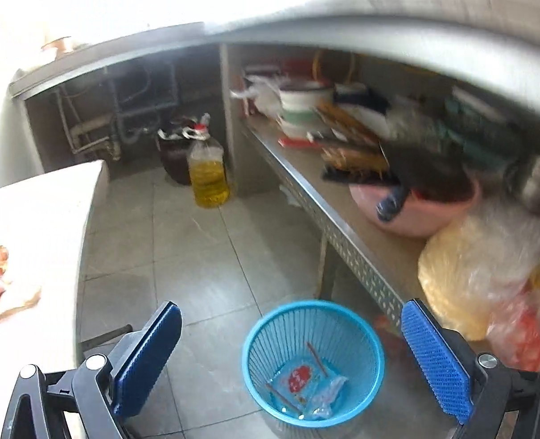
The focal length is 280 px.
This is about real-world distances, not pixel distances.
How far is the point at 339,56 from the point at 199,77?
0.735 m

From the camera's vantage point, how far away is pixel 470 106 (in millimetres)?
406

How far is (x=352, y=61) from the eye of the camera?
0.911 meters

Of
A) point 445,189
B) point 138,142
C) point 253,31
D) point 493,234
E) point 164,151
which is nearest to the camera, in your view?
point 493,234

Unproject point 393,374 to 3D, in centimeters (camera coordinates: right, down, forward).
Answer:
(29.4, 38.0, 53.9)

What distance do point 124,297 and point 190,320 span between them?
26.0cm

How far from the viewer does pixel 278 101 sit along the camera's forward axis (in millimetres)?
839

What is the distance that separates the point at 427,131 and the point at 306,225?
22.82 inches

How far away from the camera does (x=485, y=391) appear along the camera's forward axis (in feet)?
0.137

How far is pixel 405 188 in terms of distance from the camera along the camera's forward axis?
349mm

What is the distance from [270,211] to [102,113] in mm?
1171

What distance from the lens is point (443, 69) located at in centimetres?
15.7

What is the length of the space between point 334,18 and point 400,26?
98mm

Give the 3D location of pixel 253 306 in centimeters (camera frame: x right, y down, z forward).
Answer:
(-4.9, 24.4, 74.3)

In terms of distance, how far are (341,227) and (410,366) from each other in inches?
16.96

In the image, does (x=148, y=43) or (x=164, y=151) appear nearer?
(x=148, y=43)

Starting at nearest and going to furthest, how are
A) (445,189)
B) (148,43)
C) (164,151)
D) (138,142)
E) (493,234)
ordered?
1. (493,234)
2. (445,189)
3. (148,43)
4. (164,151)
5. (138,142)

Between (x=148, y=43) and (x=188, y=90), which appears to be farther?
(x=188, y=90)

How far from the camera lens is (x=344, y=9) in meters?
0.185

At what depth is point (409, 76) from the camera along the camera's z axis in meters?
0.667

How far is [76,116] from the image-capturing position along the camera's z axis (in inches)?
48.60

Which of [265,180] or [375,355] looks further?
[265,180]

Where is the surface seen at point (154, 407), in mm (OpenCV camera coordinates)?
(-292, 448, 505)
